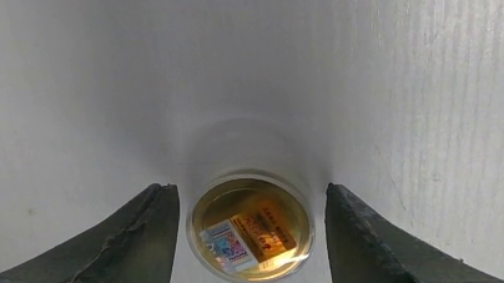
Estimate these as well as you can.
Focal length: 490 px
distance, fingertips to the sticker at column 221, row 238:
16mm
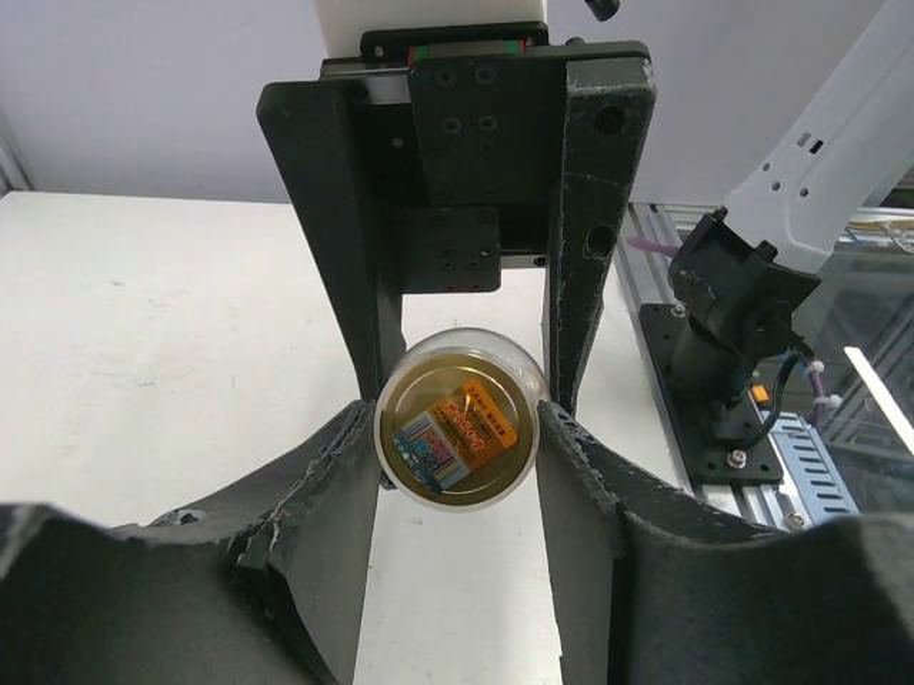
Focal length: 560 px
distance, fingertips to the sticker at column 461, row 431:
17mm
